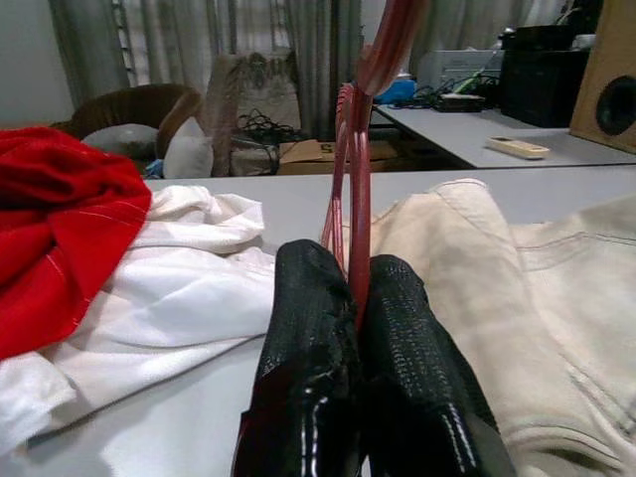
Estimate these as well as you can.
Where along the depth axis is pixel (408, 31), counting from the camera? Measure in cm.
Around 6.3 cm.
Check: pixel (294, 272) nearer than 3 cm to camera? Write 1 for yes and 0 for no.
0
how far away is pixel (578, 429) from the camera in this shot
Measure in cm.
Its depth is about 15.6 cm.
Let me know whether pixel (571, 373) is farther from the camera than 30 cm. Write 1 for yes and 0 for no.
0
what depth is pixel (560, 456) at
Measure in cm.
15.6 cm.
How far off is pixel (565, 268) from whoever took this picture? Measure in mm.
305 mm from the camera.
